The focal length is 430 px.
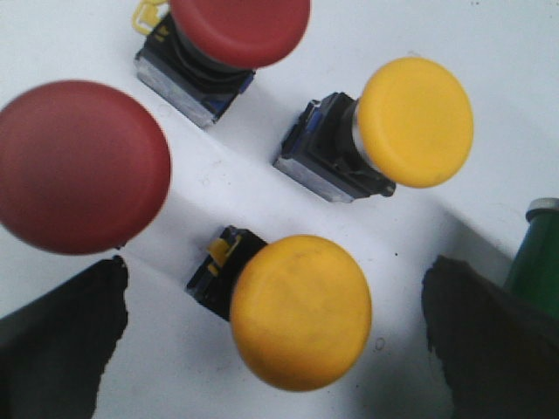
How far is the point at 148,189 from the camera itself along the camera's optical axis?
9.7 centimetres

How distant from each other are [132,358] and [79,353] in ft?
0.282

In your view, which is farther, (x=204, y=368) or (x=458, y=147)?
(x=204, y=368)

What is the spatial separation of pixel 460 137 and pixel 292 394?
124 millimetres

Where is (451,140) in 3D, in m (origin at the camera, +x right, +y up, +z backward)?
(0.050, 0.014, -0.126)

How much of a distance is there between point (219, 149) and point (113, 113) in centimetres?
8.5

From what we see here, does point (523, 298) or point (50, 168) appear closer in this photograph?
point (50, 168)

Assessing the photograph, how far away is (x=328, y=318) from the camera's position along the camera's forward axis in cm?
10.9

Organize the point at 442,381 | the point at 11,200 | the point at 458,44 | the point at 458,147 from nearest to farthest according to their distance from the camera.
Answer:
the point at 11,200, the point at 458,147, the point at 442,381, the point at 458,44

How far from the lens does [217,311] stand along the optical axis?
0.144 metres

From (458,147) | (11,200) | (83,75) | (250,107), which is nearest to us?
(11,200)

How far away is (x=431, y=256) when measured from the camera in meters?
0.210

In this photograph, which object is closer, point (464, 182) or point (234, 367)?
point (234, 367)

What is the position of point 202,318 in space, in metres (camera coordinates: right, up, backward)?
(-0.031, -0.051, -0.171)

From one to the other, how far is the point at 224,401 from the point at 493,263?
14.8cm

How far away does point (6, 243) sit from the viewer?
152 millimetres

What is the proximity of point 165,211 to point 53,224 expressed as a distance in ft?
0.265

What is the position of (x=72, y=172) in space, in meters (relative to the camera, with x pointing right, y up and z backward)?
(-0.044, 0.004, -0.091)

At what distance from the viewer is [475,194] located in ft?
0.728

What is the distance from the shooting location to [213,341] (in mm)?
172

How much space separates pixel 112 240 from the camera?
0.094m

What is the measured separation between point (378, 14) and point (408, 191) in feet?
0.289

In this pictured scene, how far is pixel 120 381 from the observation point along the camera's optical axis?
15.9 cm
